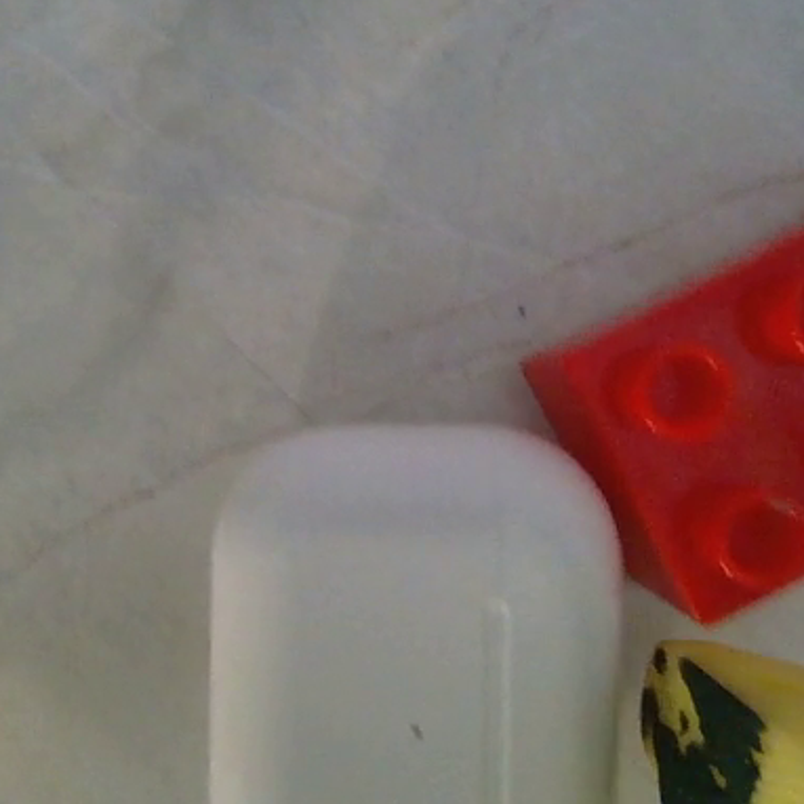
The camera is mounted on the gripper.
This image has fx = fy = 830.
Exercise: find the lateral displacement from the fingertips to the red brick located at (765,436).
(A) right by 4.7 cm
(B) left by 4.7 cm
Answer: (A)
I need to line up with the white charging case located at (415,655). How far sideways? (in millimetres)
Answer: right by 12 mm
